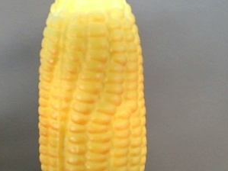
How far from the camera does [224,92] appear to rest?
347 mm

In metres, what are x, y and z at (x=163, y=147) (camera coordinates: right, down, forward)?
(0.062, 0.077, 0.375)

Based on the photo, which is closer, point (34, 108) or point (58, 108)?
point (58, 108)

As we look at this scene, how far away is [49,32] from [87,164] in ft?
0.175

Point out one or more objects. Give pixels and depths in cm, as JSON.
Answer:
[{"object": "corn", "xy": [91, 111], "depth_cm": 11.1}]

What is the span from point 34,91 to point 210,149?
0.232 meters

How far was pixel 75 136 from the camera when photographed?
11.3 cm

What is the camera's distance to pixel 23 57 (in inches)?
14.12

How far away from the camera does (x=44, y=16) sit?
34.2 centimetres

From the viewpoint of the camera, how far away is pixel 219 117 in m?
0.356

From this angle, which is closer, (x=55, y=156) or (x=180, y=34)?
(x=55, y=156)

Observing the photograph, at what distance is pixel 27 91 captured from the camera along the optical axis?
0.371 metres

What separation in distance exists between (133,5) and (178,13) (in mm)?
51

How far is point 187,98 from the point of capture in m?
0.354

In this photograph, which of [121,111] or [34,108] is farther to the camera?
[34,108]

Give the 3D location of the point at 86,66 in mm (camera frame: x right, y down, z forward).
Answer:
(-10, -7, 108)

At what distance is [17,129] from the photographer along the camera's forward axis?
0.388 metres

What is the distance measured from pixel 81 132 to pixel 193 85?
0.260m
